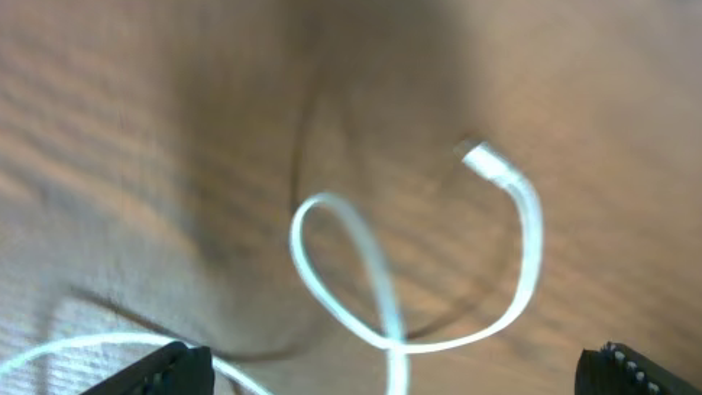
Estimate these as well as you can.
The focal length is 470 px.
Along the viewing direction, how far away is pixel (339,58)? roughly 21.6 cm
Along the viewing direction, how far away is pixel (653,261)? roughly 27.0 cm
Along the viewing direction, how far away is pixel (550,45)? roughly 24.9 cm
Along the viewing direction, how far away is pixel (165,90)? roughly 19.5 cm
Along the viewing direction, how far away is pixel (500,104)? roughly 24.0 cm
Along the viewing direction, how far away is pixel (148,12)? roughly 19.4 cm
